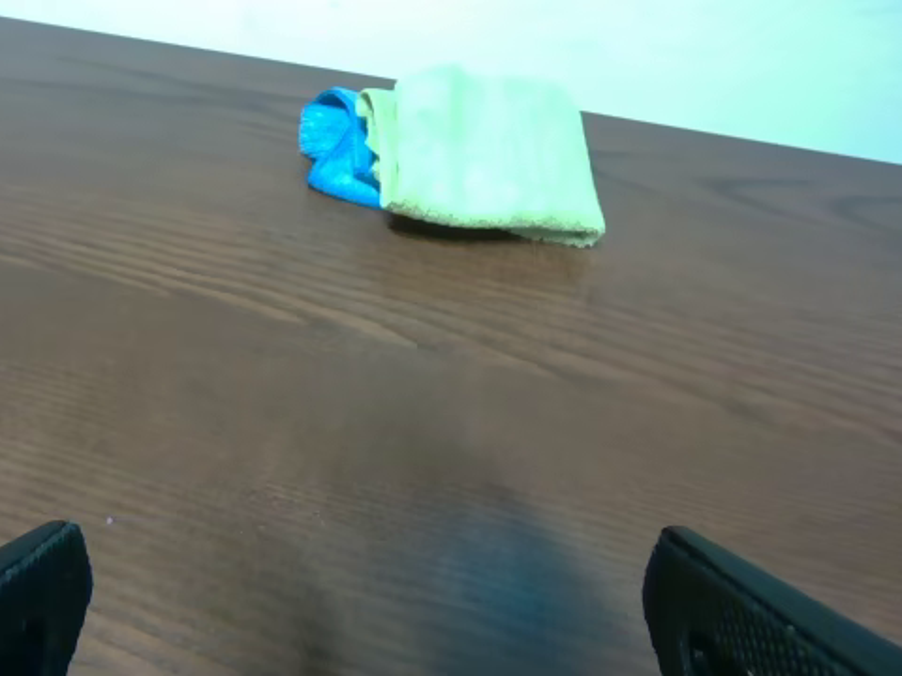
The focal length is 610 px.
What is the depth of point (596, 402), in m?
0.307
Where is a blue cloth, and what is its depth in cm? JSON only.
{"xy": [333, 147], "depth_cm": 42.5}
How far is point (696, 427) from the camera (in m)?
0.300
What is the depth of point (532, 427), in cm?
29.3
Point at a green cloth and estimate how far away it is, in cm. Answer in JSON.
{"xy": [476, 141], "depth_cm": 38.1}
